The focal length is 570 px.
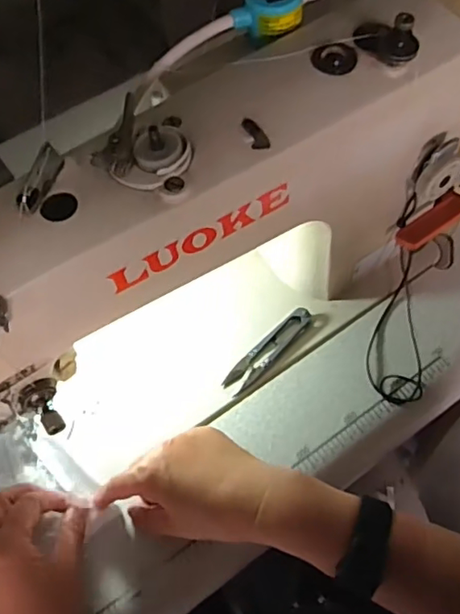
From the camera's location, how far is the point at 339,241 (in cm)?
46.5

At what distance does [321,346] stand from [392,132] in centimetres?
20.2

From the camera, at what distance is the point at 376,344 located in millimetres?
516

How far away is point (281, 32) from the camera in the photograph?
410mm

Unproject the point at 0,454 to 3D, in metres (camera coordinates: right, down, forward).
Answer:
(-0.187, 0.122, 0.482)

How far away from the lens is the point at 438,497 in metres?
0.720

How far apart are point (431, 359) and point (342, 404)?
9.1 centimetres

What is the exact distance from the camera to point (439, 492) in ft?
2.364

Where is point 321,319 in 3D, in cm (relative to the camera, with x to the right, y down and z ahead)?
(8.8, 1.2, 53.5)

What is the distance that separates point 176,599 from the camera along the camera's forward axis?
0.447 meters

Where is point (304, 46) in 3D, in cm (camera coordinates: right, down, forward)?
(5.2, -17.6, 38.9)

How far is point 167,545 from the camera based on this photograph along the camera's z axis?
1.487 feet

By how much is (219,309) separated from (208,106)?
243 mm

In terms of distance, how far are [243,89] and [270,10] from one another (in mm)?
79

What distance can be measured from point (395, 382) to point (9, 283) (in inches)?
12.97

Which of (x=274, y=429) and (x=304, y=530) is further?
(x=274, y=429)

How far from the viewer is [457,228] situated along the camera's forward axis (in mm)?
570

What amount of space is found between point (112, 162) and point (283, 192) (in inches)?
4.27

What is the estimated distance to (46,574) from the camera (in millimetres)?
396
